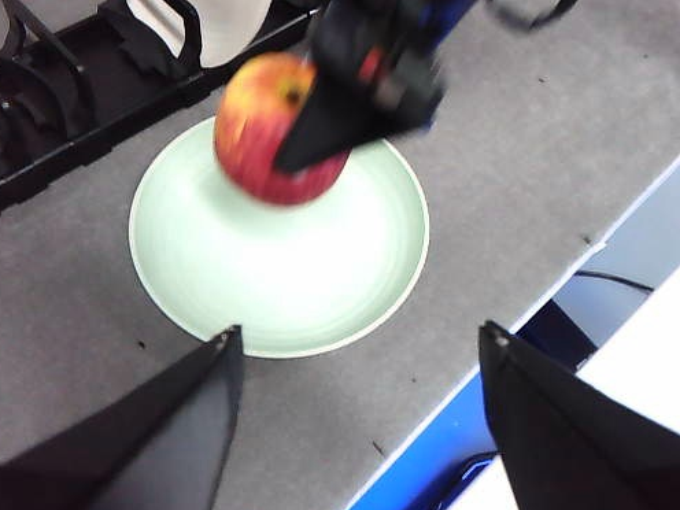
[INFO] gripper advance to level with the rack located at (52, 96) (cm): 34.6
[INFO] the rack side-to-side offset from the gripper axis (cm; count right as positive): -22.7
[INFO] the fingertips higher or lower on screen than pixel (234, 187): lower
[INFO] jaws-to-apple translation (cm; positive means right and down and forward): -4.2, -0.5, 17.5
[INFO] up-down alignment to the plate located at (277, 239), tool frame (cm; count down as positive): 9.5
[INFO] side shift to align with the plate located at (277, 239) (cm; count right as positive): -6.0
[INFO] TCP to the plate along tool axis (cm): 29.0
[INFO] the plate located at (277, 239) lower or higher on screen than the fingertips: higher
